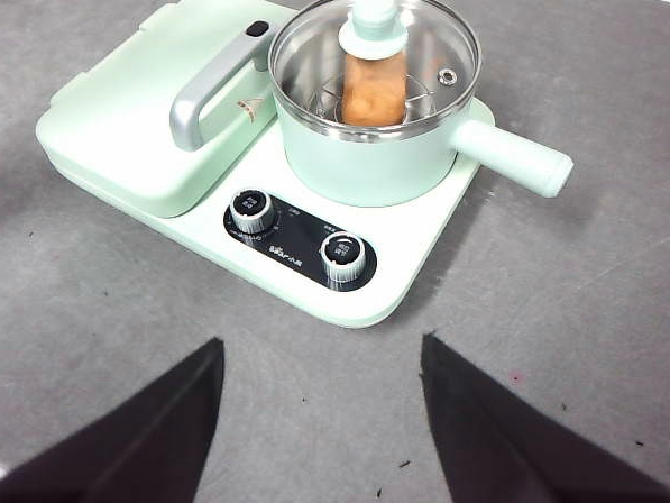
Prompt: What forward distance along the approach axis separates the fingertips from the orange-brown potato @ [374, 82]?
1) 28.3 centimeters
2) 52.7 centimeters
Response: 1)

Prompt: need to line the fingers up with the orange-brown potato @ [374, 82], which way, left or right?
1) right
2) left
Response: 1)

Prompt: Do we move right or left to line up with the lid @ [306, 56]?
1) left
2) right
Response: 1)

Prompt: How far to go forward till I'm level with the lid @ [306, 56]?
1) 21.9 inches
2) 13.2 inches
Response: 2)

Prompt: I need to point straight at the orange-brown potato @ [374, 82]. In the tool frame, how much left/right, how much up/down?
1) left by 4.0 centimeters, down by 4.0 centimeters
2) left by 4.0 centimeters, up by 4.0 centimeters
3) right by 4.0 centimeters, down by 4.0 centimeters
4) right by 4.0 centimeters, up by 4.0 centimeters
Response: 4)

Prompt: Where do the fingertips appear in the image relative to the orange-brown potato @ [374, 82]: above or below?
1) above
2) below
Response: 2)

